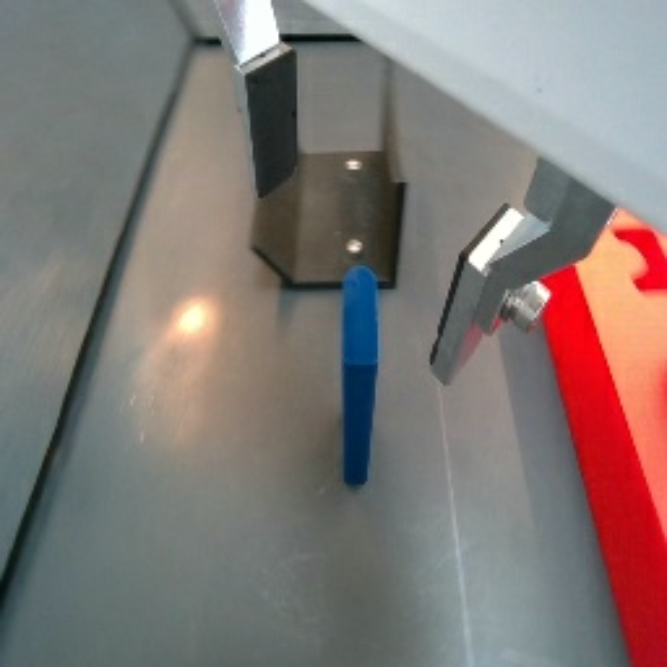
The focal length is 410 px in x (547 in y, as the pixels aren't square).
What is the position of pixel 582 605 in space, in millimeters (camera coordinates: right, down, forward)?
(134, 105, 210)

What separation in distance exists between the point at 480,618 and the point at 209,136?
0.38 metres

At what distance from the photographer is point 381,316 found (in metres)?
0.30

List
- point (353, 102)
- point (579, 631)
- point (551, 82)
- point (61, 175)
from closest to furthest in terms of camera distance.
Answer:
1. point (551, 82)
2. point (579, 631)
3. point (61, 175)
4. point (353, 102)

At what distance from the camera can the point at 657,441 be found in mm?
196

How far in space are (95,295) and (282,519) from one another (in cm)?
19.2

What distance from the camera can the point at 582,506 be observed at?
23.2cm

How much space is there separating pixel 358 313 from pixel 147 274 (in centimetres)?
22.2

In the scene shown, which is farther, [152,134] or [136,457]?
[152,134]

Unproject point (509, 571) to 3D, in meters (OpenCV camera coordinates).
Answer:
(0.099, 0.096, 0.219)

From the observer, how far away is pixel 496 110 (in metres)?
0.07

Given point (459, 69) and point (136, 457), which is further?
point (136, 457)

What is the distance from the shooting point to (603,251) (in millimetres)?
251

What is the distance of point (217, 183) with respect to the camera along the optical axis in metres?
0.37

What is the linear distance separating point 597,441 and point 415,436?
0.10m

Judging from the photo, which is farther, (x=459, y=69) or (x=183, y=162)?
(x=183, y=162)

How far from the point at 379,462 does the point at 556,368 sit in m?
0.13

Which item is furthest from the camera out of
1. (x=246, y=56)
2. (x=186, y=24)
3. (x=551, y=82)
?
(x=186, y=24)

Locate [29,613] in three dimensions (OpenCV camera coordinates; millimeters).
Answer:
(-161, 113, 220)

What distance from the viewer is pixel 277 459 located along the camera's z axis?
0.25 m

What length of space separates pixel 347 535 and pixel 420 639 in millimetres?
54

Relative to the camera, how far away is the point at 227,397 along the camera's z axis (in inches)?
10.81

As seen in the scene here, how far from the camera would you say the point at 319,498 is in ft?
0.79
